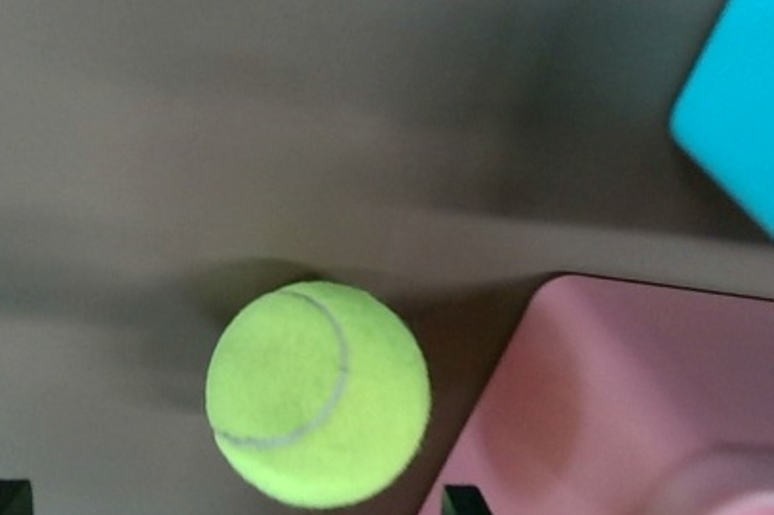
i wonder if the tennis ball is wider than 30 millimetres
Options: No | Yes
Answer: Yes
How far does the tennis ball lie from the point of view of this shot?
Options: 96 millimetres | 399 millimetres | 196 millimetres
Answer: 196 millimetres
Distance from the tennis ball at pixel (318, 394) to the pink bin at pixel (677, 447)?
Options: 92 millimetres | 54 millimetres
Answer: 92 millimetres
